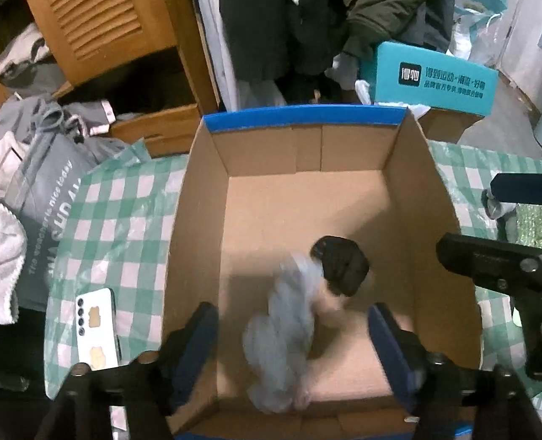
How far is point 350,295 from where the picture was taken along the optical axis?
0.794 feet

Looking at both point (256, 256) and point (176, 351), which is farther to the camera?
point (256, 256)

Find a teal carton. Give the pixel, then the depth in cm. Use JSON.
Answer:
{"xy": [432, 80], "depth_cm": 41.5}

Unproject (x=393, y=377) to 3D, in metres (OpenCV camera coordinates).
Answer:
(0.042, 0.055, 0.071)

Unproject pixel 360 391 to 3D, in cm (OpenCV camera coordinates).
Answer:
(8.8, 17.4, 20.8)

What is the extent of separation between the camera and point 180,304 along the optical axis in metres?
0.19

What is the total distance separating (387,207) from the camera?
301 mm

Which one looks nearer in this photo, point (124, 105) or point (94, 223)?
point (94, 223)

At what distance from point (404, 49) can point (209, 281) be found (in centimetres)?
53.3

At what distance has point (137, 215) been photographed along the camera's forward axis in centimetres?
35.3

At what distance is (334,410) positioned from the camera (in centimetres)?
20.3

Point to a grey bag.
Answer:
(46, 206)

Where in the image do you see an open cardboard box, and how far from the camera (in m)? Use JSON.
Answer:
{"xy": [415, 206], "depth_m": 0.238}

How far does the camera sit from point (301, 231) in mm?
303

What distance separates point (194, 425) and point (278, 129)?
1.004 ft

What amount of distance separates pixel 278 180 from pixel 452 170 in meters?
0.26

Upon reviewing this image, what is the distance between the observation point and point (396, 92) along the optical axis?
0.45 meters

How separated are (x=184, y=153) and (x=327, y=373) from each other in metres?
0.82

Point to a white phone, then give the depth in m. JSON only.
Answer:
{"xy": [97, 328], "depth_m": 0.269}

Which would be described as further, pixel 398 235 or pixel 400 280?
pixel 398 235

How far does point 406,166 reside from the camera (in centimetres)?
25.0
